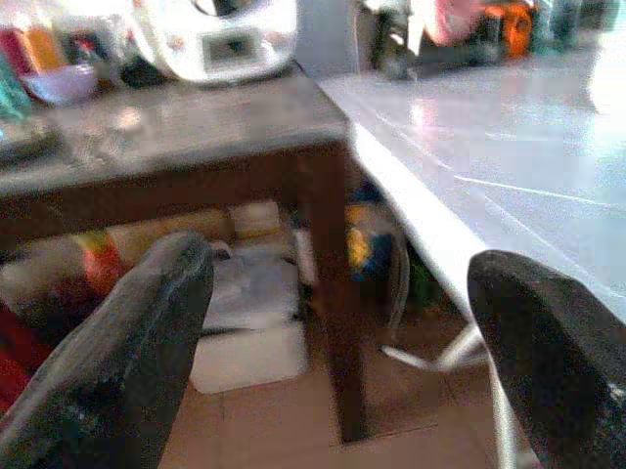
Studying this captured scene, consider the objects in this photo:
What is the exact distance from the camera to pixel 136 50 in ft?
3.150

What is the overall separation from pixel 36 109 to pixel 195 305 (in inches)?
38.78

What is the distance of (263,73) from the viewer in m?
0.792

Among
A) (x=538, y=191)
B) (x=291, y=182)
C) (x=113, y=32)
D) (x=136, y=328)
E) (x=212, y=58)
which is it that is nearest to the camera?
(x=136, y=328)

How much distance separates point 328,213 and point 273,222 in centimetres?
59.7

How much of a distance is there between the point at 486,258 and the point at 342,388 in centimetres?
74.1

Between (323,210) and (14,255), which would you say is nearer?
(323,210)

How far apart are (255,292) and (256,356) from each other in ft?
0.536

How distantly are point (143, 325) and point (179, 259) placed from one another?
2.0cm

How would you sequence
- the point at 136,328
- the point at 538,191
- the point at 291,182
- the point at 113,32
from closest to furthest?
the point at 136,328 → the point at 538,191 → the point at 291,182 → the point at 113,32

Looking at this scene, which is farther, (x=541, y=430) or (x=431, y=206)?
(x=431, y=206)

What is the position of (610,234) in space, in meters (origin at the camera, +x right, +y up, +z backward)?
(0.165, -0.002, -0.221)

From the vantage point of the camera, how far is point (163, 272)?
0.077m

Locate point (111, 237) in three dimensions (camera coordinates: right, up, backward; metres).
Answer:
(-0.529, -0.015, -1.030)

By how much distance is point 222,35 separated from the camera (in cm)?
79.7

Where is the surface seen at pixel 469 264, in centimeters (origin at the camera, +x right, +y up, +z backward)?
(4.0, -0.8, -10.3)

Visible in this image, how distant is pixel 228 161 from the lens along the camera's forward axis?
479 millimetres

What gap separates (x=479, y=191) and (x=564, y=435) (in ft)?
0.795

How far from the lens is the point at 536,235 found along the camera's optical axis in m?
0.229

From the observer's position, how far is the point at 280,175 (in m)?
0.502

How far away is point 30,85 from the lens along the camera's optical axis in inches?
33.18

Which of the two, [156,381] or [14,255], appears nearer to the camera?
[156,381]

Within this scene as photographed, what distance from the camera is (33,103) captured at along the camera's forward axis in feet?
2.774
